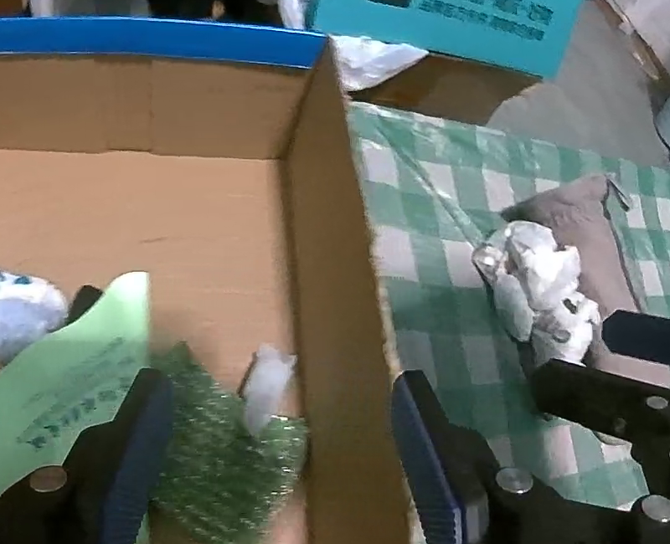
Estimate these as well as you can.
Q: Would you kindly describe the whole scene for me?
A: An open cardboard box holds a light green printed sheet, green bubble wrap and a few pale items. Beside it, a crumpled white bundle and a greyish fabric-like item rest on a green and white checked covering. Dark gripper fingers show along the lower edge, and a teal printed box is in the background.
Q: Which of these is closer to the viewer: the green checked cloth at (458, 185) or the light green sheet at (55, 385)?
A: light green sheet
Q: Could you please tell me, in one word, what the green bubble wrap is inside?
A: Box
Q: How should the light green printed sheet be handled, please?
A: Grip it gently by an edge and lift slowly so it doesn't crease or tear.
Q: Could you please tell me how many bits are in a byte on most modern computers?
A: Eight bits
Q: How distant is the light green sheet at (55, 385) from the open cardboard box at (332, 202) in centimetres? Leave out the unit.
A: 15
Q: Looking at this photo, what's the depth of the open cardboard box at (332, 202) in centimetres? Leave out the unit.
A: 24
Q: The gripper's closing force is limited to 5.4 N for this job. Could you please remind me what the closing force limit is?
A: 5.4 N
